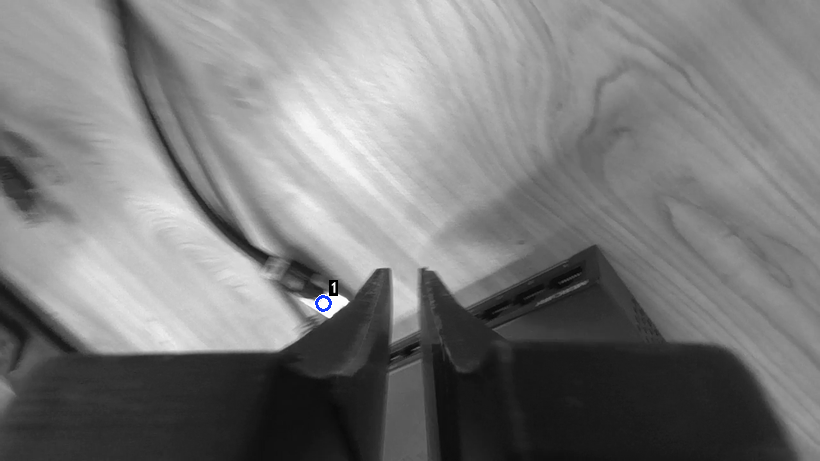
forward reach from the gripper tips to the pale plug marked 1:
0.020 metres
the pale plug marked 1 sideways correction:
Left by 0.040 metres
